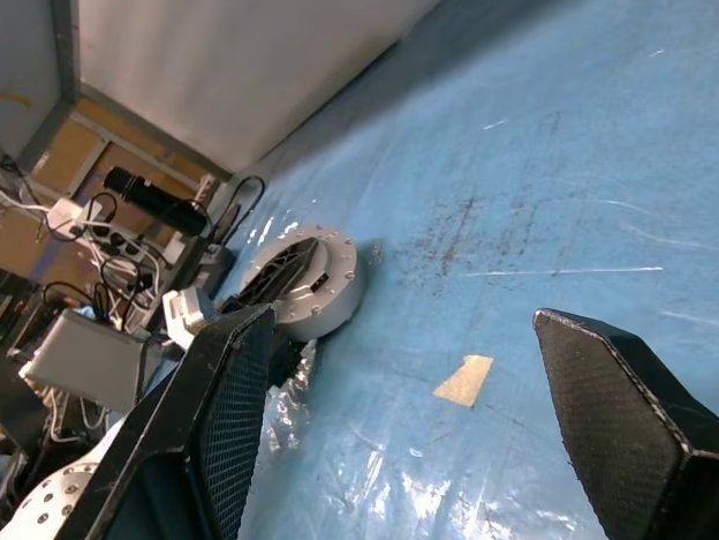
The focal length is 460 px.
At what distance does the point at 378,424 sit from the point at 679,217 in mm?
172

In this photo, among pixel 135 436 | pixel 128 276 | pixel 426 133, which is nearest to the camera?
pixel 135 436

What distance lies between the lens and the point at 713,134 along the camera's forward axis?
182mm

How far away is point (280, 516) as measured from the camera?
27.8cm

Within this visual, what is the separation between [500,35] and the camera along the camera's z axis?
0.386m

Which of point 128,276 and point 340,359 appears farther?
point 128,276

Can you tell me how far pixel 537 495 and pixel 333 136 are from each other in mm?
537

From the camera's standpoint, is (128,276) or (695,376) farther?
(128,276)

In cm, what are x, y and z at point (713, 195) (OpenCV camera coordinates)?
(13.2, -2.8, 16.9)

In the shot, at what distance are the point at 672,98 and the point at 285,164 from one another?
0.653 meters

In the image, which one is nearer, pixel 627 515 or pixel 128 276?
pixel 627 515

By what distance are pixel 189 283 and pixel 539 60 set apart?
2.081 ft

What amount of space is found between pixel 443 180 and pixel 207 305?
19.6 cm

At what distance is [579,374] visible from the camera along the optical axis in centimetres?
8.6

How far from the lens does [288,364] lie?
0.333 metres

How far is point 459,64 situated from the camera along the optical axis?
16.72 inches

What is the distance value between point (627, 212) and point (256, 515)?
28.4 cm

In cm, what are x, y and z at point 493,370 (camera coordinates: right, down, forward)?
(6.1, 4.6, 20.7)

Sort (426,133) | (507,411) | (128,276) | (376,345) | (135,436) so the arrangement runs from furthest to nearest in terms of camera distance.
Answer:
1. (128,276)
2. (426,133)
3. (376,345)
4. (507,411)
5. (135,436)

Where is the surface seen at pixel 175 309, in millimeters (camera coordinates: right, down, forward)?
(-130, 28, 319)

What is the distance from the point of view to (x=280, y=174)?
79.0 centimetres

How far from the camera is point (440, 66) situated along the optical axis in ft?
1.503

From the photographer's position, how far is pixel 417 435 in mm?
223
